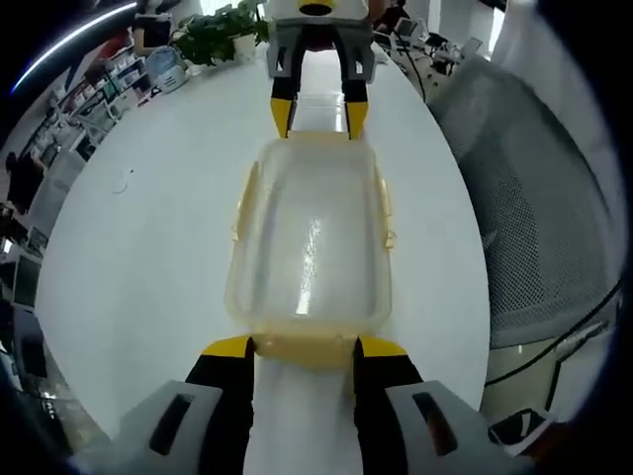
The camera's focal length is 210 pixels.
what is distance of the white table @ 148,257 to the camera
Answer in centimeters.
20.6
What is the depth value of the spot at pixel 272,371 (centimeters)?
14.8
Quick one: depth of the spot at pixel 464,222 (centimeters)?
19.3
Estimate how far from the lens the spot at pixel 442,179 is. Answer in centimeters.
22.1
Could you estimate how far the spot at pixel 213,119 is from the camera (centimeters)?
33.0
